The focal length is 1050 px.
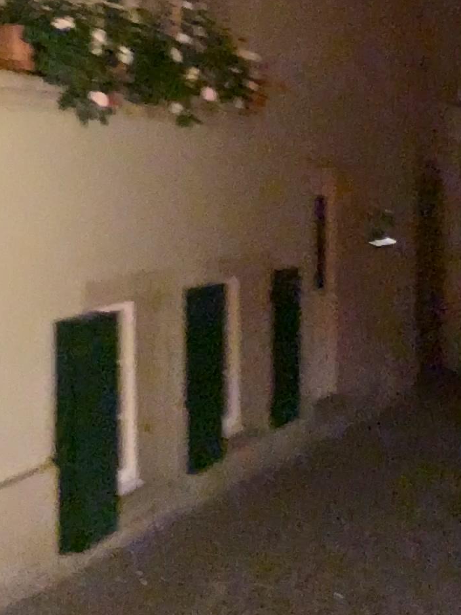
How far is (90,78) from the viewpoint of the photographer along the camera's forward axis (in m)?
4.35

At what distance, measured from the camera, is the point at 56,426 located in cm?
460

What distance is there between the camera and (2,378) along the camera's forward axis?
4334 mm

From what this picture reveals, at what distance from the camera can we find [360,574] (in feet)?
15.8

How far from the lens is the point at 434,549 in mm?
5116
